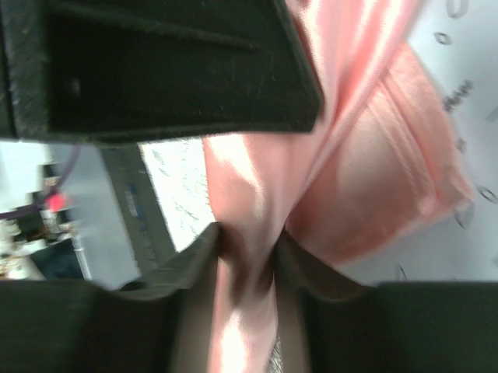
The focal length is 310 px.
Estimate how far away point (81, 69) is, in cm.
6.3
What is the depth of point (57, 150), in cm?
61.7
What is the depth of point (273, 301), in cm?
13.8
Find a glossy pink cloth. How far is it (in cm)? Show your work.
Location: (374, 174)
Edges: (208, 188), (465, 181)
Size in pixels = √((465 − 208)² + (188 − 181)²) = 257 px
Actual size ≈ 8.9 cm
Depth = focal length × actual size / size in pixels = 310 × 8.9 / 257 = 10.7 cm
